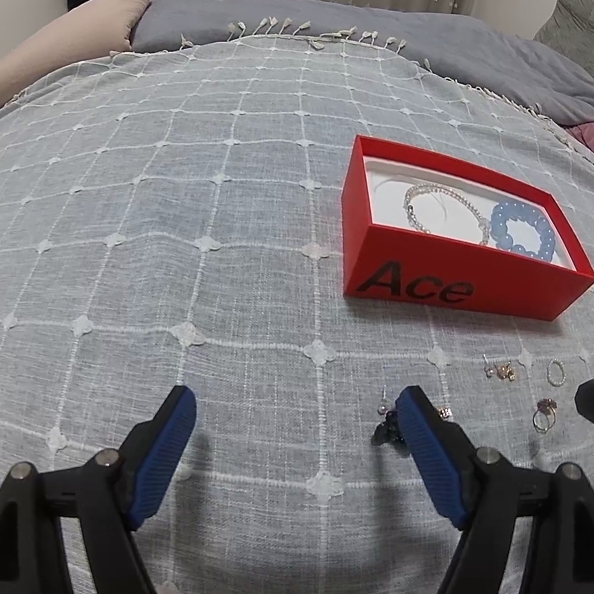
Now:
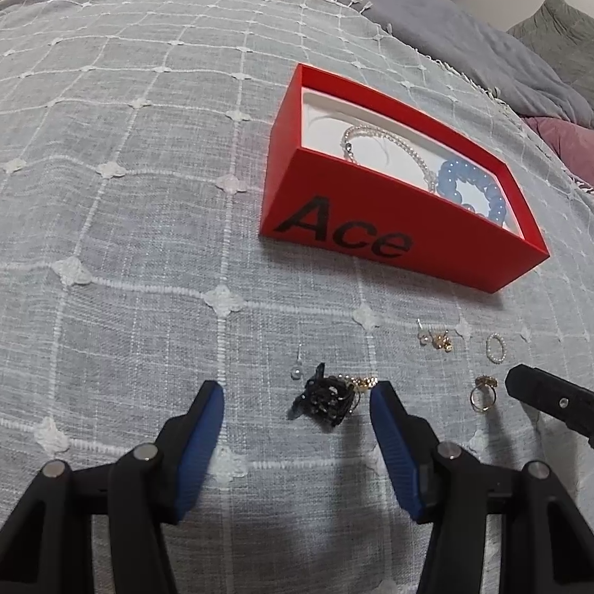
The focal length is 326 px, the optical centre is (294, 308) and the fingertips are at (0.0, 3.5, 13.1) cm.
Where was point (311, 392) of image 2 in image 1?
[389, 422]
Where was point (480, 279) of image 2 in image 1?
[538, 310]
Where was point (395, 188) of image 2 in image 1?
[455, 247]
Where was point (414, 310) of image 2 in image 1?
[480, 347]
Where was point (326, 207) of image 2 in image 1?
[398, 267]
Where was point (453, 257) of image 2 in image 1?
[511, 295]
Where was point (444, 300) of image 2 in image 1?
[507, 335]
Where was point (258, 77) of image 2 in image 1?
[320, 142]
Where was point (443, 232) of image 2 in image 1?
[498, 276]
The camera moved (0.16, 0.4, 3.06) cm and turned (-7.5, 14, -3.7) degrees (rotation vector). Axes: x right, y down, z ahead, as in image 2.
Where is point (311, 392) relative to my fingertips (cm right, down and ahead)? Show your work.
Match in image 1: (389, 422)
Lens distortion: too large to triangulate
Depth ≈ 13.2 cm
Right of the camera = (x - centre x) × depth / focal length = (311 - 294) × 13.2 / 326 = 0.7 cm
Down from the camera = (y - centre y) × depth / focal length = (392 - 308) × 13.2 / 326 = 3.4 cm
From the fingertips = (right, down, depth) - fingertips = (0.7, 3.4, 13.2) - (0.0, 3.5, 13.1) = (0.7, -0.1, 0.1) cm
Would the fingertips close on that exact spot? yes
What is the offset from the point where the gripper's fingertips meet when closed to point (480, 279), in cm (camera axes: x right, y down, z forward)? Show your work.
Match in image 1: (538, 310)
Lens distortion: too large to triangulate
Depth ≈ 19.3 cm
Right of the camera ≈ 12.5 cm
Down from the camera ≈ -1.9 cm
From the fingertips = (right, down, depth) - fingertips = (12.5, -1.9, 19.3) - (0.0, 3.5, 13.1) = (12.5, -5.4, 6.2) cm
Would the fingertips close on that exact spot? no
